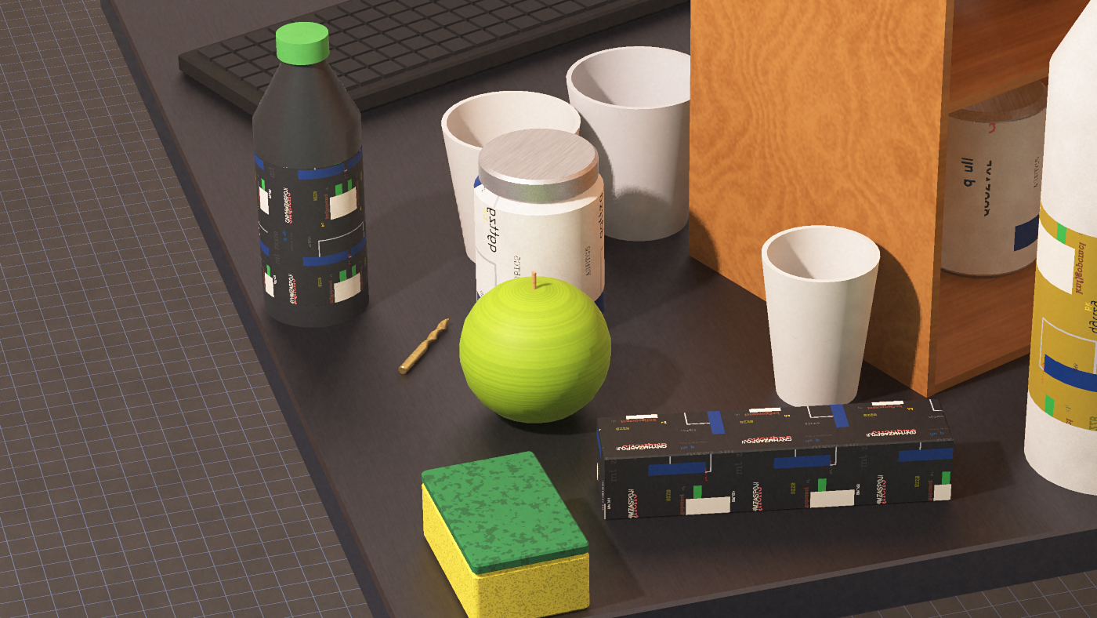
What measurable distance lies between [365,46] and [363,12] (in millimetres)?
56

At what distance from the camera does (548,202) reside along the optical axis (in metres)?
1.910

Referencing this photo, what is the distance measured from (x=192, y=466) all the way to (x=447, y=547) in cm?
145.0

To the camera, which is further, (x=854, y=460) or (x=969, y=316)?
(x=969, y=316)

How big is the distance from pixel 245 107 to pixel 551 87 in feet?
0.669

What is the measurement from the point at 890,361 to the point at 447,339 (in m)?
0.257

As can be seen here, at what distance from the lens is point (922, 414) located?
1810 mm

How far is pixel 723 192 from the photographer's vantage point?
6.558 ft

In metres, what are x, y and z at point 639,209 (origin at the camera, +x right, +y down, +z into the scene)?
(0.055, -0.061, 2.050)

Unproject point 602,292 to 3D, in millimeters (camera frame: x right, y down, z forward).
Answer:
(32, -9, 1967)

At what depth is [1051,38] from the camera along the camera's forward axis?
1.884m

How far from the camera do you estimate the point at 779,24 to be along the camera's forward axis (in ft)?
6.247

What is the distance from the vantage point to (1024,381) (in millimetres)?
1914

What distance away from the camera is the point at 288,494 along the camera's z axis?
10.209ft

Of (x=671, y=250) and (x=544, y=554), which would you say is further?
(x=671, y=250)

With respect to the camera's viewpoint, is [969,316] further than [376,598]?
Yes

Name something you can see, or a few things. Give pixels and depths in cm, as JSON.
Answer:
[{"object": "can", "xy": [994, 183], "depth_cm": 197.1}, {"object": "bottle", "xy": [309, 187], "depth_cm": 193.2}]

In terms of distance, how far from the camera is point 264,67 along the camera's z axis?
2.246 m
